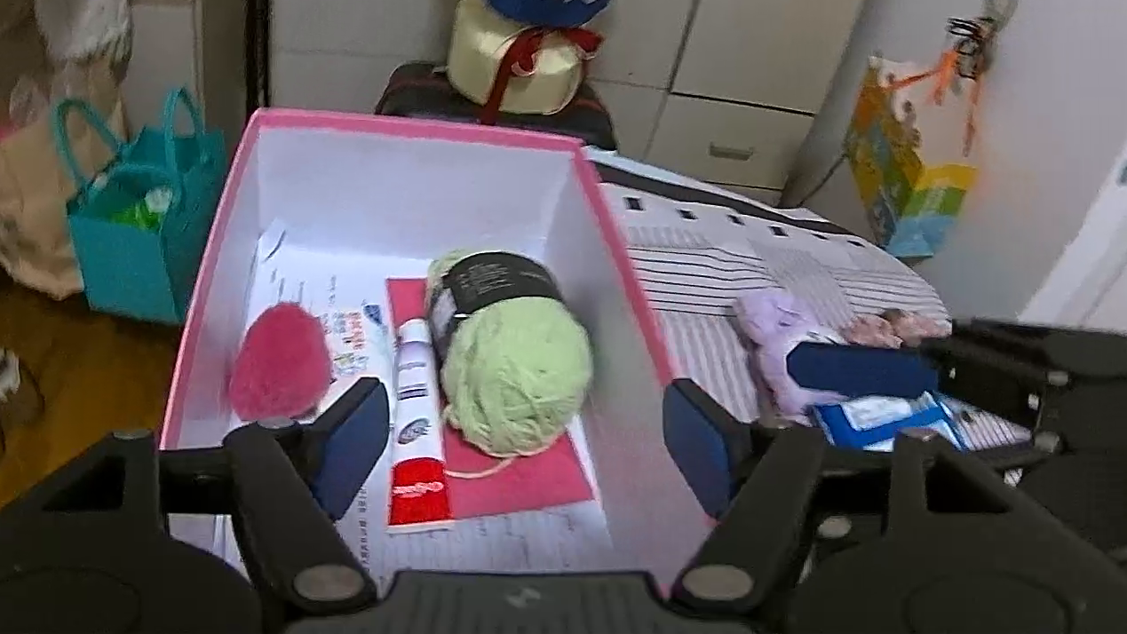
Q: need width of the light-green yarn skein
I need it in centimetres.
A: 8 centimetres
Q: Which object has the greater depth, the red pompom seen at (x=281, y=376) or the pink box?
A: the pink box
